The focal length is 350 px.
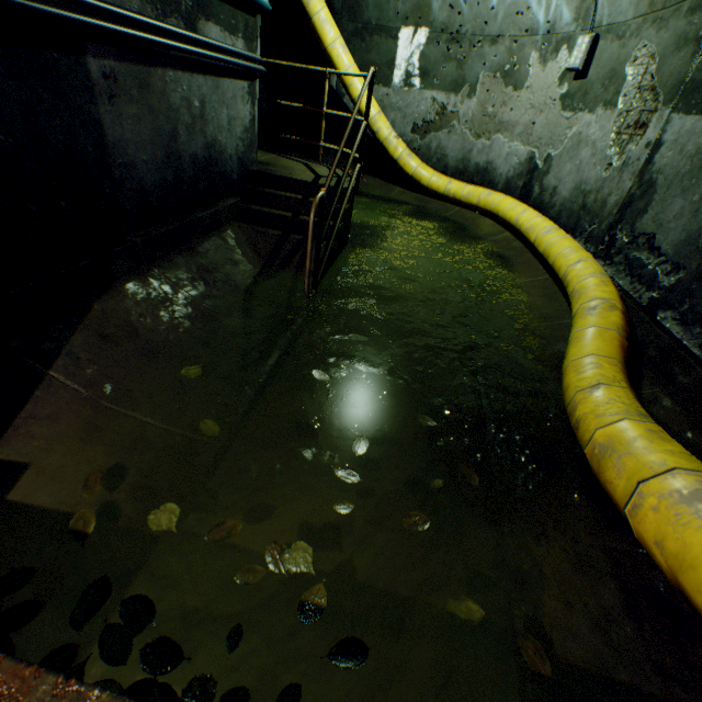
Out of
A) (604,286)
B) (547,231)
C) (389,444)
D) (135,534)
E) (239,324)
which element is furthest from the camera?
(547,231)

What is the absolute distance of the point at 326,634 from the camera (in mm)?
1531

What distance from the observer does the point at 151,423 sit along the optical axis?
6.91 ft

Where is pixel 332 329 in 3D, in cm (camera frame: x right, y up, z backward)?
(-18, 22, -356)

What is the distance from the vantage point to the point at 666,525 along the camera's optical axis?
4.42 feet

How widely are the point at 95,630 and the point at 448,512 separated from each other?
1.73 metres

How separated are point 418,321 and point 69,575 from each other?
11.2ft

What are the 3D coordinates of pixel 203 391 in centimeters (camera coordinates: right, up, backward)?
(-101, -27, -241)

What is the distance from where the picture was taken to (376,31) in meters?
7.28

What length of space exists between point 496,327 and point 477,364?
0.84 m

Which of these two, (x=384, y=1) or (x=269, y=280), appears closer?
(x=269, y=280)

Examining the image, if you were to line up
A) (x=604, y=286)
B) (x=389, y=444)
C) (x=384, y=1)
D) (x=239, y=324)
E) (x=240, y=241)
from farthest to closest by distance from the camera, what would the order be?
(x=384, y=1)
(x=240, y=241)
(x=604, y=286)
(x=239, y=324)
(x=389, y=444)

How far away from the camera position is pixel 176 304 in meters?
2.94

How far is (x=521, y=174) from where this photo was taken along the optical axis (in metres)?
6.52

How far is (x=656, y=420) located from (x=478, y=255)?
3957 millimetres

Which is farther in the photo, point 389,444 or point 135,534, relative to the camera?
point 389,444

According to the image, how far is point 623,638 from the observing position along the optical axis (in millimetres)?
1542

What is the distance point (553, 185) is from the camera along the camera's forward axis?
578cm

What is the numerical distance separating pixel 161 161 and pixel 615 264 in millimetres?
4791

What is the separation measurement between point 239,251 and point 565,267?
3758 millimetres

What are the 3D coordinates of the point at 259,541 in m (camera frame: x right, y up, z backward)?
(-0.47, -0.98, -1.80)

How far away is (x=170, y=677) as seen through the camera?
1.35m

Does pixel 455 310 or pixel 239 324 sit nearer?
pixel 239 324
